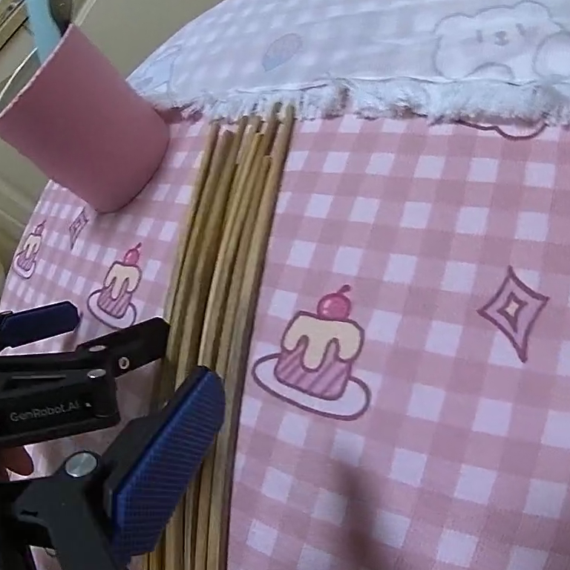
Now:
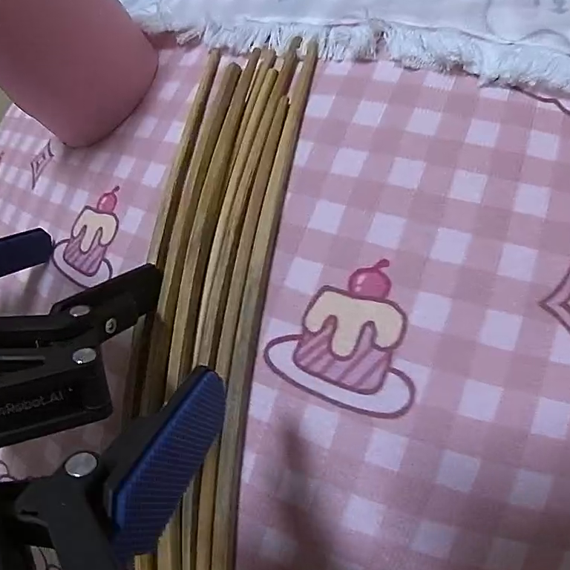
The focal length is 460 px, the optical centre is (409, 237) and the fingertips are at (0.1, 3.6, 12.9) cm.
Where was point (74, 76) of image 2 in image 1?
[97, 153]
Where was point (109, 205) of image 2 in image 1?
[133, 259]
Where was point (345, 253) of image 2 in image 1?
[316, 282]
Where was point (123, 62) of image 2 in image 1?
[139, 137]
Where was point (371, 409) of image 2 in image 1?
[335, 412]
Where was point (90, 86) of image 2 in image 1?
[112, 160]
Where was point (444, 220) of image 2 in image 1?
[396, 247]
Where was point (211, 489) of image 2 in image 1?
[208, 484]
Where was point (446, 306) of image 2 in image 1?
[397, 320]
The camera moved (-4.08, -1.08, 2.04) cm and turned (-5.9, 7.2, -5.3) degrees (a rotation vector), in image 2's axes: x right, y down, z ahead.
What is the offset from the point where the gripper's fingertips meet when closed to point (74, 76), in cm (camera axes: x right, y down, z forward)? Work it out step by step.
Same point in image 1: (97, 153)
Lens distortion: too large to triangulate
Estimated depth: about 17.4 cm
Right of the camera: about -16.7 cm
Down from the camera: about -8.0 cm
Offset = (right, down, depth) - fingertips = (-16.7, -8.0, 17.4) - (0.1, 3.6, 12.9) = (-16.8, -11.6, 4.5) cm
Would closing now pinch that exact spot? no
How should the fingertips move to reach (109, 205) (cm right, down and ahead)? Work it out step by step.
Same point in image 1: (133, 259)
Lens distortion: significant, but it mostly cancels in the depth
Corrected for the turn = (133, 259) rotated by (5.9, -7.2, 5.3) degrees = (48, 181)
Disparity in x = 48 - 109 = -61 px
Pixels from centre = 48 - 409 = -361 px
Depth = (focal length * move right - pixels from centre * move ahead) / disparity = (460 * (-4.08) - (-361) * 2.04) / (-61) = (-1876.8 - (-736.44)) / (-61) = -1140.36 / (-61) = 18.7 cm
Right of the camera: about -14.4 cm
Down from the camera: about -1.5 cm
Offset = (right, down, depth) - fingertips = (-14.4, -1.5, 18.7) - (0.1, 3.6, 12.9) = (-14.5, -5.1, 5.8) cm
Would closing now pinch that exact spot? no
